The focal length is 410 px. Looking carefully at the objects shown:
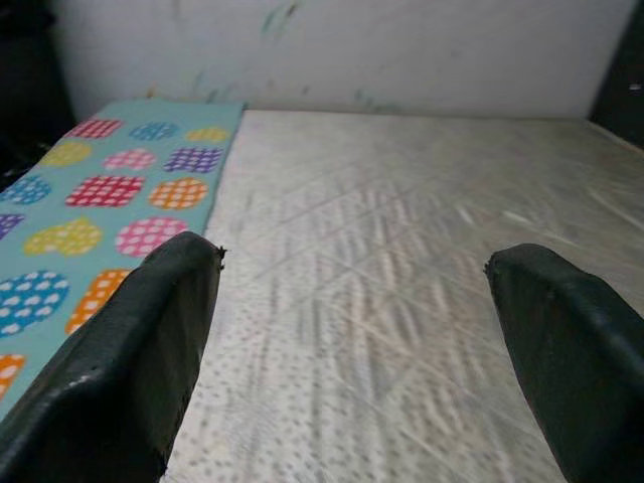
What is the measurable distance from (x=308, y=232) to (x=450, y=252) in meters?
0.275

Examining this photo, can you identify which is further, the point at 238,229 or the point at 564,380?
the point at 238,229

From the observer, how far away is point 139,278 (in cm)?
7.3

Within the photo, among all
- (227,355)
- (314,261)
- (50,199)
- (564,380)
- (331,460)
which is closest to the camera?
(564,380)

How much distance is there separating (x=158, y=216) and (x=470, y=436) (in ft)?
2.211

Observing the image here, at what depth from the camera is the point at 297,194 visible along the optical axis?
940mm

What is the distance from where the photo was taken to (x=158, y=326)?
0.218ft

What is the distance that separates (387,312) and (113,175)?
28.24 inches

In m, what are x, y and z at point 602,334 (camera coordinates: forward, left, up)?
(0.066, -0.045, -0.015)

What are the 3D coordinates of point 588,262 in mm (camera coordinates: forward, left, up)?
(790, -510, -45)

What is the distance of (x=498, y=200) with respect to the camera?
0.969 meters

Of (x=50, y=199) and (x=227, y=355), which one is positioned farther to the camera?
(x=50, y=199)

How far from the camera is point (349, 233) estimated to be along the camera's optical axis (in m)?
0.817

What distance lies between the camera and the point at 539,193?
101.3 cm

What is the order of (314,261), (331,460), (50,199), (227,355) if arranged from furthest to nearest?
(50,199) > (314,261) > (227,355) > (331,460)

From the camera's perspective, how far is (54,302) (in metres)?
0.632

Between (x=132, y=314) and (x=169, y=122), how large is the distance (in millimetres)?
1300

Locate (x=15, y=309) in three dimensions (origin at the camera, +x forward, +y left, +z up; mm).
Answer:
(617, 459, -106)

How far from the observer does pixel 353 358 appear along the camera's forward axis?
1.865 feet

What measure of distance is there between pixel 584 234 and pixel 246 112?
1045mm

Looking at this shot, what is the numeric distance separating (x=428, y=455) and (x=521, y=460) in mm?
105

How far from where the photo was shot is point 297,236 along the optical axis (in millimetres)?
804

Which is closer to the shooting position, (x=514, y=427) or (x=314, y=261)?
(x=514, y=427)
